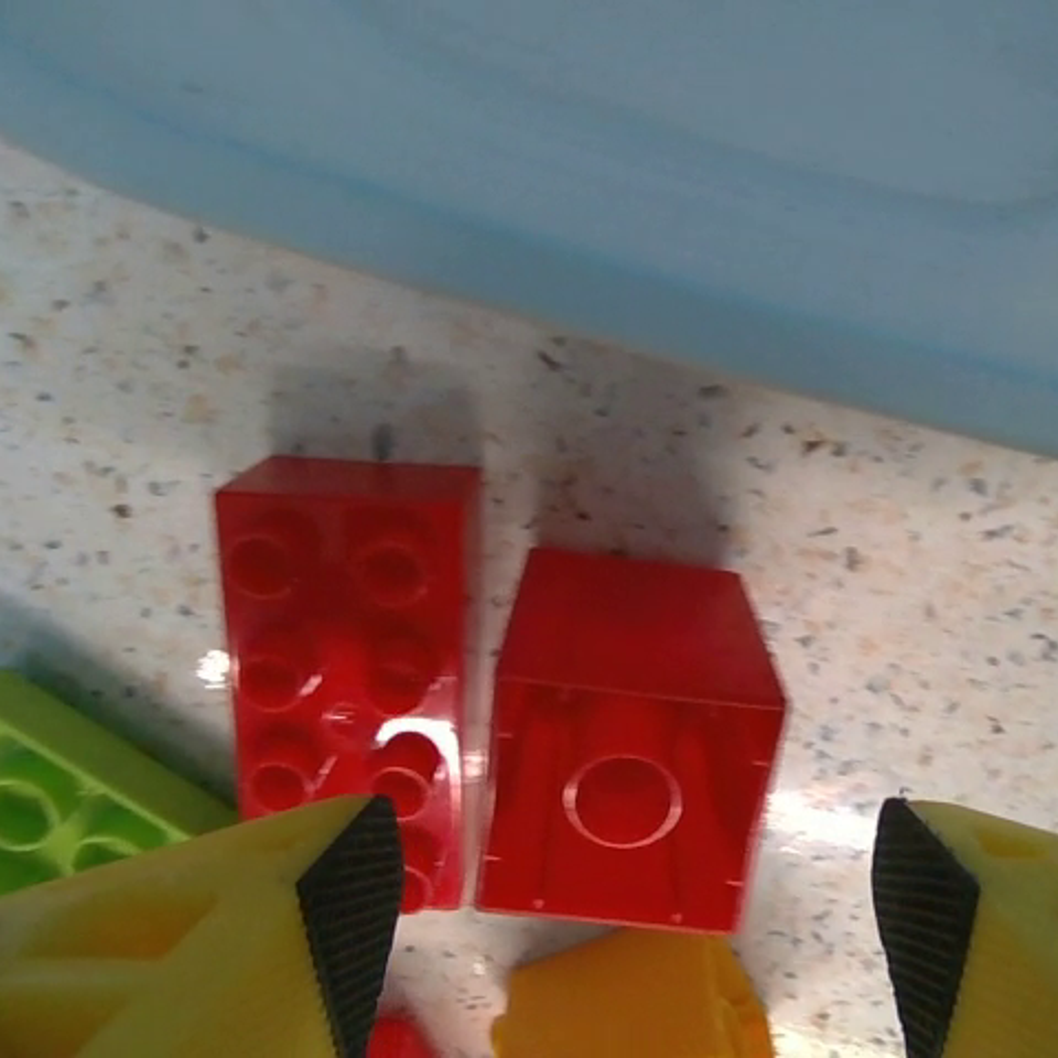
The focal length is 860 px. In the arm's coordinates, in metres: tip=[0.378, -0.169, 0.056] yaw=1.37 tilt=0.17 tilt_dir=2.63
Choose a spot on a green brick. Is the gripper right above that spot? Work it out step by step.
Green brick: pixel (36, 794)
Where the gripper would land: (636, 822)
Gap right in the image ≈ -0.091 m
Gap up in the image ≈ -0.018 m (measured parallel to the ground, though from here the point appears above the landing spot)
Image right, in the arm's axes = (cos(yaw), sin(yaw)) = (cos(1.37), sin(1.37)) = (0.199, 0.980)
Image up, in the arm's axes = (-sin(yaw), cos(yaw)) = (-0.980, 0.199)
Move = gap right × image right + gap up × image up = -0.091 × (0.199, 0.980) + (-0.018) × (-0.980, 0.199) = (0.000, -0.093) m
Target = tip + move = (0.378, -0.169) + (0.000, -0.093) = (0.378, -0.262) m
Length of the move = √(0.000² + (-0.093)²) = 0.093 m
Lined up (within 0.02 m)? 0.093 ≥ 0.02, so no
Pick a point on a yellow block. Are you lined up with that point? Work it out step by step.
Yellow block: pixel (638, 992)
Where the gripper would land: (636, 822)
Gap right in the image ≈ 0.000 m
Gap up in the image ≈ -0.052 m
Image right, in the arm's axes = (cos(yaw), sin(yaw)) = (cos(1.37), sin(1.37)) = (0.199, 0.980)
Image up, in the arm's axes = (-sin(yaw), cos(yaw)) = (-0.980, 0.199)
Move = gap right × image right + gap up × image up = 0.000 × (0.199, 0.980) + (-0.052) × (-0.980, 0.199) = (0.051, -0.010) m
Target = tip + move = (0.378, -0.169) + (0.051, -0.010) = (0.429, -0.179) m
Length of the move = √(0.051² + (-0.010)²) = 0.052 m
Lined up (within 0.02 m)? 0.052 ≥ 0.02, so no
